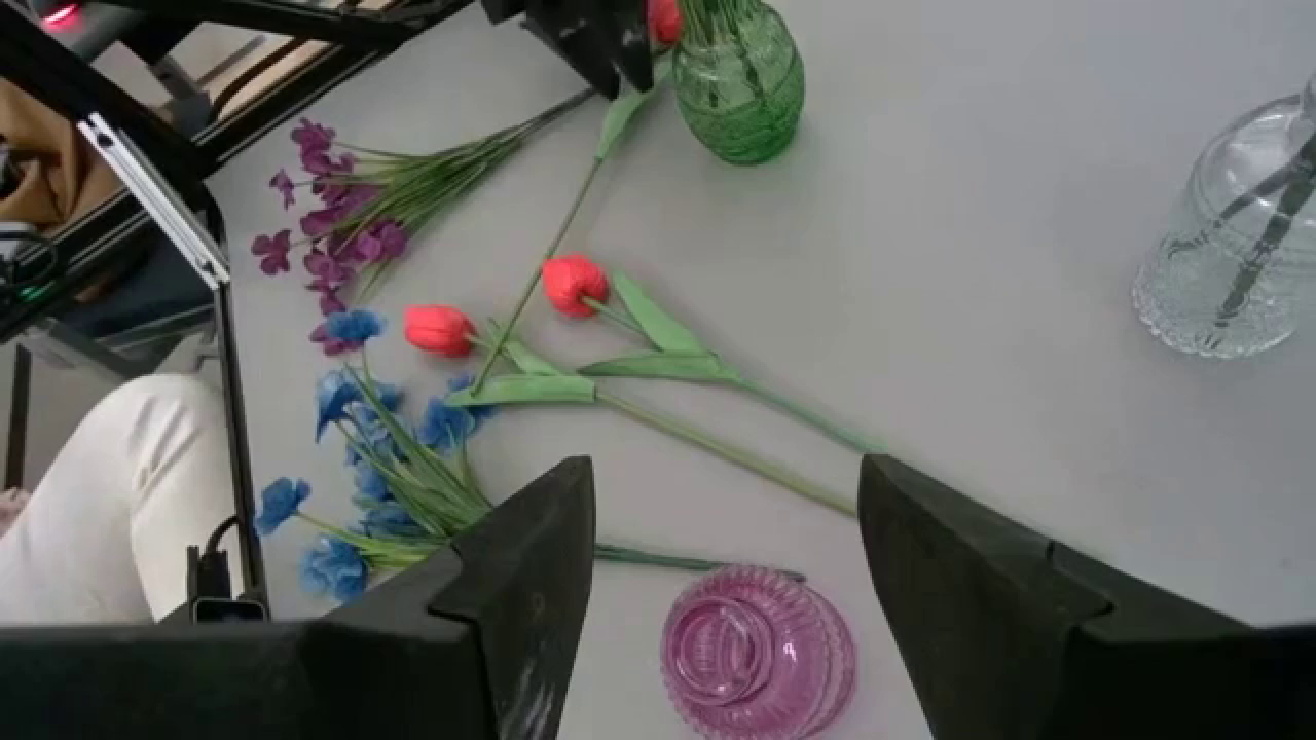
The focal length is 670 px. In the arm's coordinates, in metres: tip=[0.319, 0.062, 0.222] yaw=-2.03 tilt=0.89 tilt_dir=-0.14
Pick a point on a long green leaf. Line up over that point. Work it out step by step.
Long green leaf: pixel (669, 336)
Spot straight below the gripper: (876, 632)
Gap right in the picture ≈ -0.089 m
Gap up in the picture ≈ 0.158 m
Picture right, in the arm's axes = (cos(yaw), sin(yaw)) = (cos(-2.03), sin(-2.03)) = (-0.443, -0.896)
Picture up, in the arm's axes = (-sin(yaw), cos(yaw)) = (0.896, -0.443)
Move = gap right × picture right + gap up × picture up = -0.089 × (-0.443, -0.896) + 0.158 × (0.896, -0.443) = (0.181, 0.010) m
Goal = tip + move = (0.319, 0.062) + (0.181, 0.010) = (0.500, 0.072) m
Length of the move = √(0.181² + 0.010²) = 0.181 m
Lined up to begin with (within 0.02 m)? 0.181 ≥ 0.02, so no
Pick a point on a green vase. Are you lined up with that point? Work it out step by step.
Green vase: pixel (737, 64)
Spot straight below the gripper: (876, 632)
Gap right in the picture ≈ -0.026 m
Gap up in the picture ≈ 0.280 m
Picture right, in the arm's axes = (cos(yaw), sin(yaw)) = (cos(-2.03), sin(-2.03)) = (-0.443, -0.896)
Picture up, in the arm's axes = (-sin(yaw), cos(yaw)) = (0.896, -0.443)
Move = gap right × picture right + gap up × picture up = -0.026 × (-0.443, -0.896) + 0.280 × (0.896, -0.443) = (0.262, -0.101) m
Goal = tip + move = (0.319, 0.062) + (0.262, -0.101) = (0.581, -0.039) m
Length of the move = √(0.262² + (-0.101)²) = 0.281 m
Lined up (within 0.02 m)? 0.281 ≥ 0.02, so no
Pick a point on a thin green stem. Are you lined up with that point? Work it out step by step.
Thin green stem: pixel (737, 455)
Spot straight below the gripper: (876, 632)
Gap right in the picture ≈ -0.058 m
Gap up in the picture ≈ 0.088 m
Picture right, in the arm's axes = (cos(yaw), sin(yaw)) = (cos(-2.03), sin(-2.03)) = (-0.443, -0.896)
Picture up, in the arm's axes = (-sin(yaw), cos(yaw)) = (0.896, -0.443)
Move = gap right × picture right + gap up × picture up = -0.058 × (-0.443, -0.896) + 0.088 × (0.896, -0.443) = (0.105, 0.013) m
Goal = tip + move = (0.319, 0.062) + (0.105, 0.013) = (0.424, 0.075) m
Length of the move = √(0.105² + 0.013²) = 0.106 m
Lined up (within 0.02 m)? 0.106 ≥ 0.02, so no
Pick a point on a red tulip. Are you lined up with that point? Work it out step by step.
Red tulip: pixel (572, 276)
Spot straight below the gripper: (876, 632)
Gap right in the picture ≈ -0.144 m
Gap up in the picture ≈ 0.201 m
Picture right, in the arm's axes = (cos(yaw), sin(yaw)) = (cos(-2.03), sin(-2.03)) = (-0.443, -0.896)
Picture up, in the arm's axes = (-sin(yaw), cos(yaw)) = (0.896, -0.443)
Move = gap right × picture right + gap up × picture up = -0.144 × (-0.443, -0.896) + 0.201 × (0.896, -0.443) = (0.244, 0.040) m
Goal = tip + move = (0.319, 0.062) + (0.244, 0.040) = (0.563, 0.102) m
Length of the move = √(0.244² + 0.040²) = 0.247 m
Lined up (within 0.02 m)? 0.247 ≥ 0.02, so no
